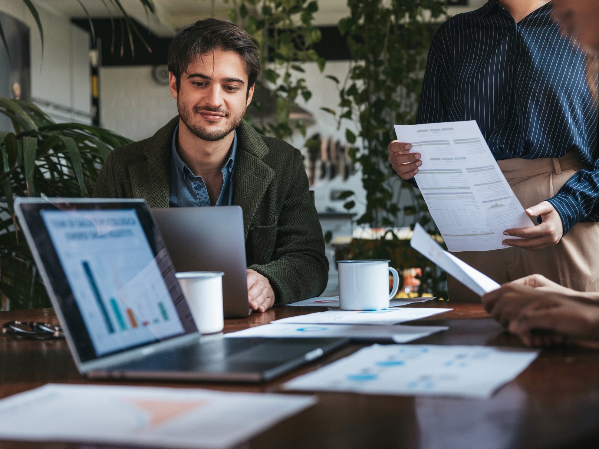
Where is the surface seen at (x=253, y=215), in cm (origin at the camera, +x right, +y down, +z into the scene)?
(-12, -2, 187)

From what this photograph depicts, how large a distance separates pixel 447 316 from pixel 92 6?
5432mm

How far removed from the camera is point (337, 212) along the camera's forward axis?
21.0 feet

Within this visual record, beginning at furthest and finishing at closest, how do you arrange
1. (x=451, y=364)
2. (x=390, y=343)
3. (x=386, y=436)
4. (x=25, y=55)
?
(x=25, y=55)
(x=390, y=343)
(x=451, y=364)
(x=386, y=436)

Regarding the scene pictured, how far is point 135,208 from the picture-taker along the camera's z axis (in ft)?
3.49

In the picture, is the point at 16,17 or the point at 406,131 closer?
the point at 406,131

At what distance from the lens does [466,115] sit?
6.06ft

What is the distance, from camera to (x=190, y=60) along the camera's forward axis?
2076 mm

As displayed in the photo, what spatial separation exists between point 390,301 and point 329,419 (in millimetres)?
981

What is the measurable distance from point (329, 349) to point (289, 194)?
1088 millimetres

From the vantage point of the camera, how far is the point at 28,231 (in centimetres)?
83

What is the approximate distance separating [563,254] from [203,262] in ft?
3.08

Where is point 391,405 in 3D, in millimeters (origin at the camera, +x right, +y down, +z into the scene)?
(85, 168, 645)

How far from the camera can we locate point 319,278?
1791 mm

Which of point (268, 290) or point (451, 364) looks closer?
point (451, 364)

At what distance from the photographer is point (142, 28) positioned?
654 cm

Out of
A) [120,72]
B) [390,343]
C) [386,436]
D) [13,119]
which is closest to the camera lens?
[386,436]

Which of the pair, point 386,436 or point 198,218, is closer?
point 386,436

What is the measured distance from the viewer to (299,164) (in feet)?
6.66

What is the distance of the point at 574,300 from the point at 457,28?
114 cm

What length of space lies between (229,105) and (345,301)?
864 millimetres

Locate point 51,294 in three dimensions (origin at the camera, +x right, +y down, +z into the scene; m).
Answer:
(-0.29, 0.08, 0.82)

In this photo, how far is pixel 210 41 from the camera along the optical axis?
6.86 ft
